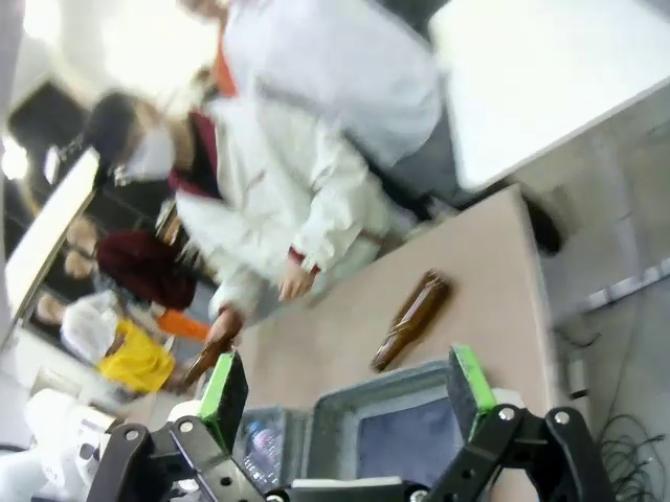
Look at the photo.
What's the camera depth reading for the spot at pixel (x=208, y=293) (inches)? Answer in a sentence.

Measured from the camera, the spot at pixel (x=208, y=293) is 90.0 inches away.

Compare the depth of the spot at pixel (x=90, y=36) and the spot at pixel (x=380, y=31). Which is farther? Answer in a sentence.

Measured from the camera, the farther of the spot at pixel (x=90, y=36) and the spot at pixel (x=380, y=31) is the spot at pixel (x=90, y=36).

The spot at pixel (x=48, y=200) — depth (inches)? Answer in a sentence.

The distance from the camera to the spot at pixel (x=48, y=200) is 160.6 inches.

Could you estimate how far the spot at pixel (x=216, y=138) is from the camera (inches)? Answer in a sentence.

The camera sees the spot at pixel (x=216, y=138) at a depth of 33.9 inches.

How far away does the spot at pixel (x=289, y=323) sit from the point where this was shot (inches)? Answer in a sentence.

Relative to the camera, the spot at pixel (x=289, y=323) sits at a depth of 39.9 inches.

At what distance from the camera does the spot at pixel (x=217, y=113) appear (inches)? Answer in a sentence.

From the viewpoint of this photo, the spot at pixel (x=217, y=113) is 34.2 inches away.

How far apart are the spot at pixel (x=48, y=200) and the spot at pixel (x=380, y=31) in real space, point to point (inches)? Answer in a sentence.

The real-world distance between the spot at pixel (x=48, y=200) and the spot at pixel (x=380, y=31) is approximately 199.3 inches.

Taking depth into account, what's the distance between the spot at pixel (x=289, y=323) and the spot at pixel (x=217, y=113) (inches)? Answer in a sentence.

The distance of the spot at pixel (x=289, y=323) from the spot at pixel (x=217, y=113) is about 22.9 inches.

